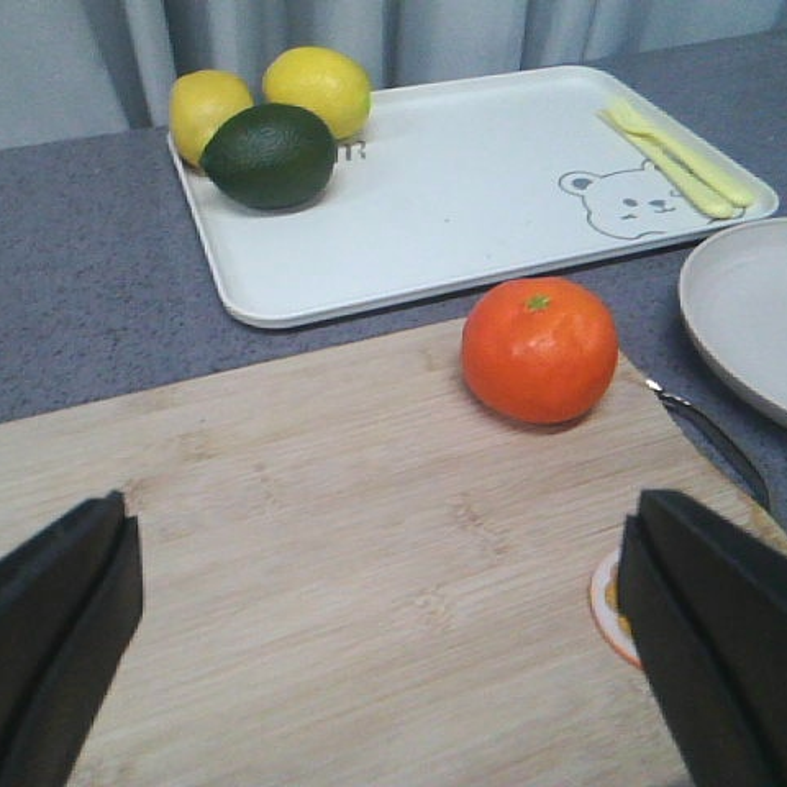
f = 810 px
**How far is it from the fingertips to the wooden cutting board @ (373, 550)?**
roughly 210 mm

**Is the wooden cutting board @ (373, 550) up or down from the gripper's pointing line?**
down

